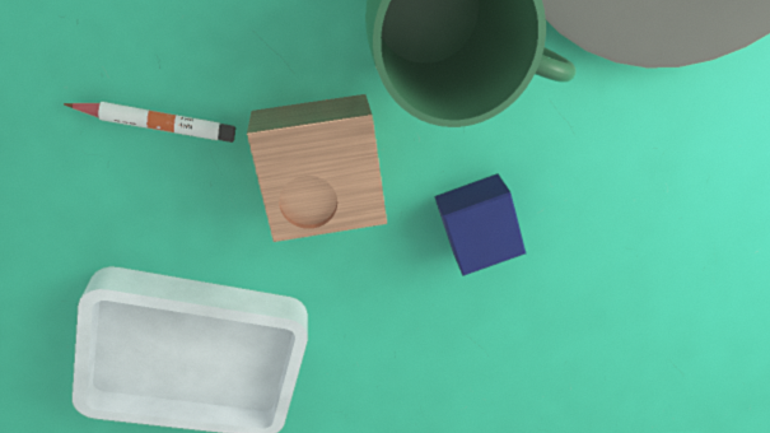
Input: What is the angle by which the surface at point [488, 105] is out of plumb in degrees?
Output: 1
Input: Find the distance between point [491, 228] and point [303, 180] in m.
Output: 0.13
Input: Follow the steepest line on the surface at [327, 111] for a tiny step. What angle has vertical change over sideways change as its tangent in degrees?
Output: 90
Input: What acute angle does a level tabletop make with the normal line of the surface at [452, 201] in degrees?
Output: 0
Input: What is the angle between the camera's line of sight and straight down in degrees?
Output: 27
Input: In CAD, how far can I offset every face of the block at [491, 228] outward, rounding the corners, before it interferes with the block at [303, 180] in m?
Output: 0.04
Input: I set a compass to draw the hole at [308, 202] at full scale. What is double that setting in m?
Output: 0.04
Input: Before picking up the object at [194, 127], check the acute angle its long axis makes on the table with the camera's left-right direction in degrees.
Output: 13
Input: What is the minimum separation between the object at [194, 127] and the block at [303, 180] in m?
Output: 0.01
